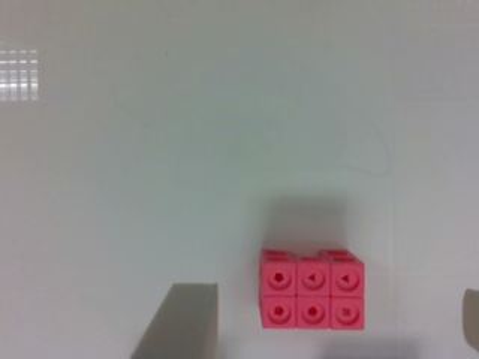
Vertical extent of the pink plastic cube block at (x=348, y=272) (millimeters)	38
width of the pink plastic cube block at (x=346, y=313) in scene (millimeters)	19
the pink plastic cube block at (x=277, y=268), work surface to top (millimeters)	38
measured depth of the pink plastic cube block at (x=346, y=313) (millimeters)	272
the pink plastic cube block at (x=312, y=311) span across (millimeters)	18
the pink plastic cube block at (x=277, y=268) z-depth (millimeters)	266
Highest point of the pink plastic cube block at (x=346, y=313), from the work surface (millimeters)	39
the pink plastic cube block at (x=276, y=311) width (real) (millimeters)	20
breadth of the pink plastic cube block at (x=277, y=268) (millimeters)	20
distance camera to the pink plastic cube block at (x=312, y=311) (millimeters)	271
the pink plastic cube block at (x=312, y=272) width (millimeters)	18
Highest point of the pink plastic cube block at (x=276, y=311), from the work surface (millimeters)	39
